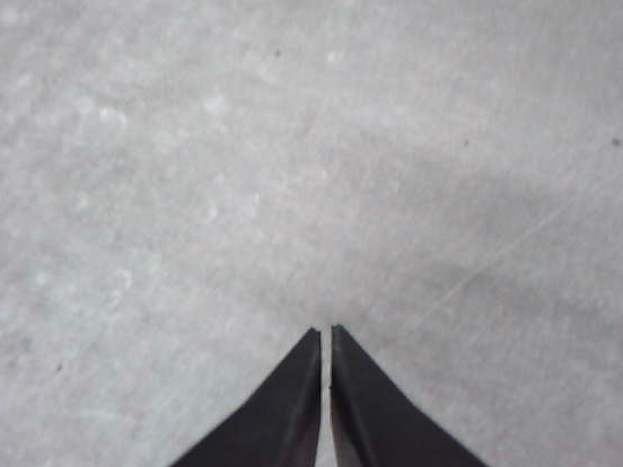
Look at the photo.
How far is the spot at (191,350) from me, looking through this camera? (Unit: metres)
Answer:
0.286 m
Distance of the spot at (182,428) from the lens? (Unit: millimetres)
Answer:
272 mm
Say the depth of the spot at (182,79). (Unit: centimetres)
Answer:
35.6 cm
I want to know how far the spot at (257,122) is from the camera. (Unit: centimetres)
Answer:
33.7 cm
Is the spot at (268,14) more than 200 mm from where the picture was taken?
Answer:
yes
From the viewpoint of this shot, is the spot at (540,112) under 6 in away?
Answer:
no
